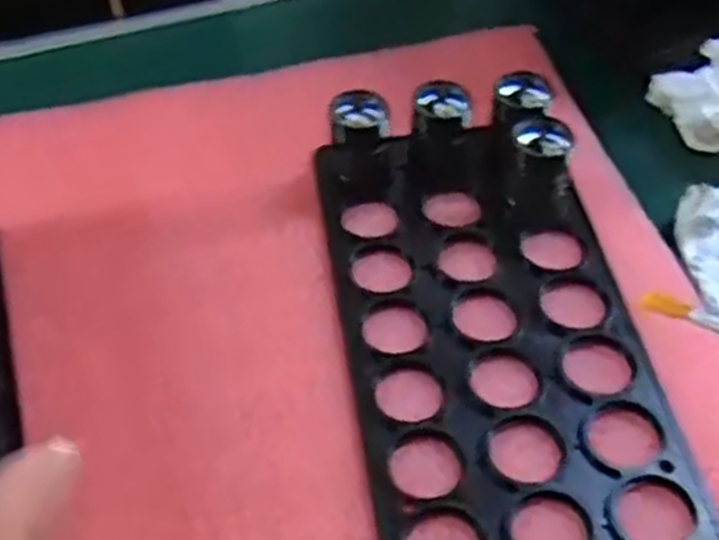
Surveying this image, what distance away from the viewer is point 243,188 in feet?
1.229

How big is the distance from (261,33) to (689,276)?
0.814 ft

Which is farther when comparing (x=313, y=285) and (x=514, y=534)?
(x=313, y=285)

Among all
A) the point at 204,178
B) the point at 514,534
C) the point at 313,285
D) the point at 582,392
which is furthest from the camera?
the point at 204,178

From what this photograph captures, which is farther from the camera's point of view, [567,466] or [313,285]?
[313,285]

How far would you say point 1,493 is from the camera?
0.483 feet

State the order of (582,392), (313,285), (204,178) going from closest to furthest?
(582,392) → (313,285) → (204,178)

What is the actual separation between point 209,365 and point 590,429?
0.127 metres

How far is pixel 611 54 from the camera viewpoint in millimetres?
430

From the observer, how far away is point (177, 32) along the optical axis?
18.40 inches

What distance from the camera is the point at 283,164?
0.382m

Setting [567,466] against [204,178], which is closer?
[567,466]

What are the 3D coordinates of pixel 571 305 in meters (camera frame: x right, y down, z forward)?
(0.074, 0.013, 0.328)

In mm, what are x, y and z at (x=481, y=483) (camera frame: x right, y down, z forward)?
(38, 66, 288)

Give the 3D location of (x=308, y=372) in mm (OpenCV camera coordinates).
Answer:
(-17, 35, 313)

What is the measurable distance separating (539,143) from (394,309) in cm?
8.0

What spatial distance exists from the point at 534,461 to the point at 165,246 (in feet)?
0.521

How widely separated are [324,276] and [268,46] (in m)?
0.186

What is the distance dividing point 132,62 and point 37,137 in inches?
3.36

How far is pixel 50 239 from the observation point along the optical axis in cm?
35.9

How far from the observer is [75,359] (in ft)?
1.044

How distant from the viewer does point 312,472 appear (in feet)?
0.953

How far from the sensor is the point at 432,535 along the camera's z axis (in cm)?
27.8
